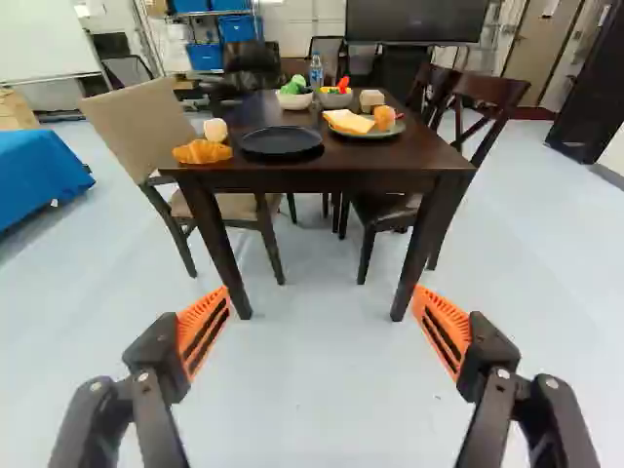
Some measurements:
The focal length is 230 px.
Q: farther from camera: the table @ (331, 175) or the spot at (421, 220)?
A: Farther: the spot at (421, 220)
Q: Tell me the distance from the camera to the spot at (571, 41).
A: Roughly 3.24 meters from the viewpoint.
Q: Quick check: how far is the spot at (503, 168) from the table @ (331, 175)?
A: Somewhere around 2.49 meters.
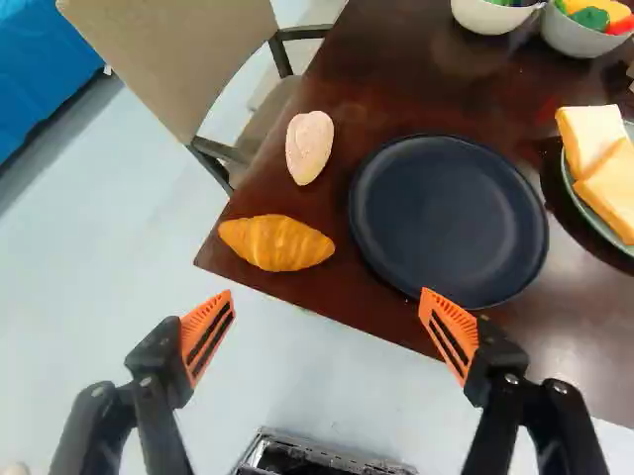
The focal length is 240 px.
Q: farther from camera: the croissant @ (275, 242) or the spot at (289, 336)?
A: Farther: the spot at (289, 336)
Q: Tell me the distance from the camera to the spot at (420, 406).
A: Roughly 0.89 meters from the viewpoint.
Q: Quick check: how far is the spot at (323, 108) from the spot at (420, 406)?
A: Somewhere around 1.03 meters.
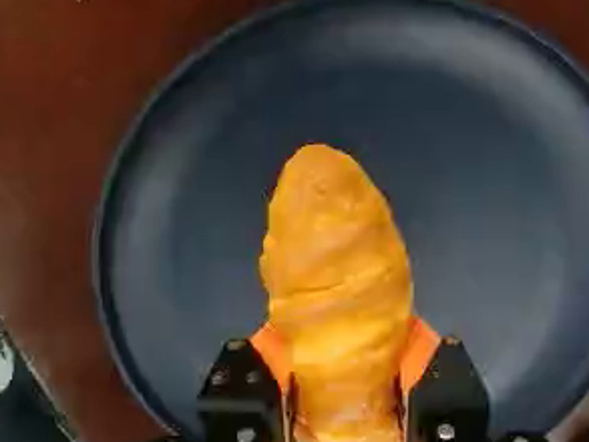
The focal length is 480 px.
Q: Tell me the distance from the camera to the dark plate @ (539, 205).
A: Roughly 0.22 meters from the viewpoint.
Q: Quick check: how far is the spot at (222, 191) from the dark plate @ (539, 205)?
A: Somewhere around 0.15 meters.
